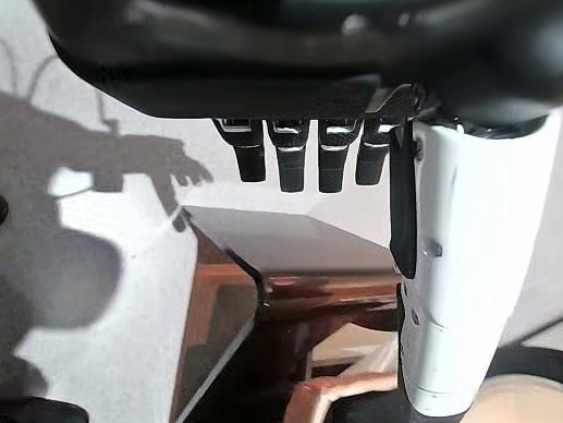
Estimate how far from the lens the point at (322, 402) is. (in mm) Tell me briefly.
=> Measured from the camera, the point at (322, 402) is 312 mm away.
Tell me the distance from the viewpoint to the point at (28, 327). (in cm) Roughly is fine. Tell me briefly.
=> The point at (28, 327) has a depth from the camera of 56 cm.
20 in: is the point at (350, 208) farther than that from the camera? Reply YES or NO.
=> YES
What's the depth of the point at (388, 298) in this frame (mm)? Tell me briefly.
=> The distance between the lens and the point at (388, 298) is 433 mm.
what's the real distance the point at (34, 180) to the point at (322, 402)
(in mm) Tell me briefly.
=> A string stretched from the point at (34, 180) to the point at (322, 402) would measure 510 mm.
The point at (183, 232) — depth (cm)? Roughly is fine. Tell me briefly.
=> From the lens, the point at (183, 232) is about 65 cm away.
